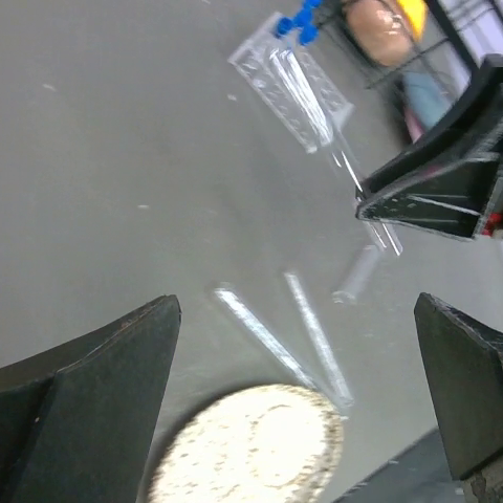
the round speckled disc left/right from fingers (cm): left 2.2
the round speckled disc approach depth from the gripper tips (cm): 1.4
